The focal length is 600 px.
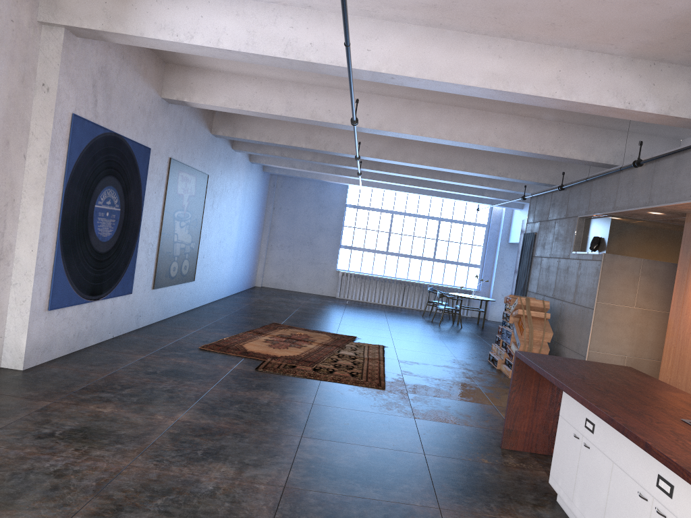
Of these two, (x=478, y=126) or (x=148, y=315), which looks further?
(x=148, y=315)

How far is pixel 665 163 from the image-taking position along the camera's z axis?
23.0ft

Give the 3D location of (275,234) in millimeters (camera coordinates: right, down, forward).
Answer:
(-3032, -1199, 19003)

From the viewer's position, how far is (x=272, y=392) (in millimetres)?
6635

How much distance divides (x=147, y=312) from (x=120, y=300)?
3.84 feet

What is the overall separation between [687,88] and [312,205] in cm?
1399

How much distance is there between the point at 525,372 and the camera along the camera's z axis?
5.77m

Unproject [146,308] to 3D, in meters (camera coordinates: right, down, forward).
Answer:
(-3.53, 0.57, 9.37)

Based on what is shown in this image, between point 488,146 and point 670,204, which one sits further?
point 488,146

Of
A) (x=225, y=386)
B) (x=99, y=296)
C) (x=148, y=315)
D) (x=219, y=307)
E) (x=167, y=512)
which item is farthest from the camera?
(x=219, y=307)

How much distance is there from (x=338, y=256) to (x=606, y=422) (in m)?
15.8

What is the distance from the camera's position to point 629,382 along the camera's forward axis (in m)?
4.87

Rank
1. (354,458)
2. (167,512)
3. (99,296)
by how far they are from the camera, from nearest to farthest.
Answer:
(167,512)
(354,458)
(99,296)

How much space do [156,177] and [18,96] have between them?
3.32 metres

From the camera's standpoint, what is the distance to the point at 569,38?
5643mm

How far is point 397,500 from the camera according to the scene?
4235mm

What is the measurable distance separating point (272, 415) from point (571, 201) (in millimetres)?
6653

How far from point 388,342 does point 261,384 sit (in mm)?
4708

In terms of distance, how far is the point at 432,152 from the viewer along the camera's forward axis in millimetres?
11602

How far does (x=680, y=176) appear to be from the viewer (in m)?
6.60

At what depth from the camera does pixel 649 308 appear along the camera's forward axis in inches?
333

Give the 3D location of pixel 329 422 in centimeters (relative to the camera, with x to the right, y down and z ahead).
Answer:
(-40, 147, 583)

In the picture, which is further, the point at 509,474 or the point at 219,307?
the point at 219,307
